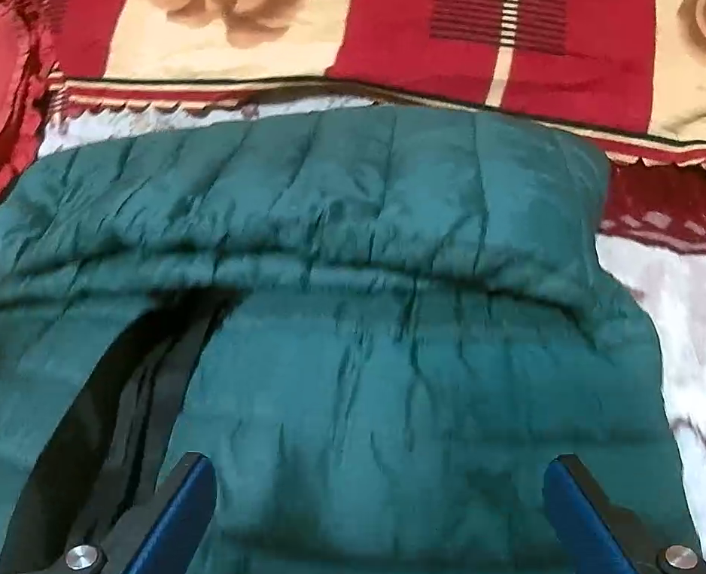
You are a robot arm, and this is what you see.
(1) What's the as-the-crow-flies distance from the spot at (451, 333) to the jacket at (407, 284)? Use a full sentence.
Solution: The vector from the spot at (451, 333) to the jacket at (407, 284) has a length of 0.032 m.
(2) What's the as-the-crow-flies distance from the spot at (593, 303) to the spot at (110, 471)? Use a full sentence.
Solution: The vector from the spot at (593, 303) to the spot at (110, 471) has a length of 0.212 m.
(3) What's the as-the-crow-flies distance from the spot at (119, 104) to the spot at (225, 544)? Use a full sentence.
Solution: The vector from the spot at (119, 104) to the spot at (225, 544) has a length of 0.462 m.
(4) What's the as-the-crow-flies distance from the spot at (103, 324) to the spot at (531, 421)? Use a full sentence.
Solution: The vector from the spot at (103, 324) to the spot at (531, 421) has a length of 0.208 m.
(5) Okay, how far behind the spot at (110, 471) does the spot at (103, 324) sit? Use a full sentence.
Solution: From the viewpoint, the spot at (103, 324) is farther than the spot at (110, 471) by approximately 0.064 m.
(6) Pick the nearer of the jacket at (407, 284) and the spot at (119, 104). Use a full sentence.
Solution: In this photo, of the jacket at (407, 284) and the spot at (119, 104), the one closer to the camera is the jacket at (407, 284).
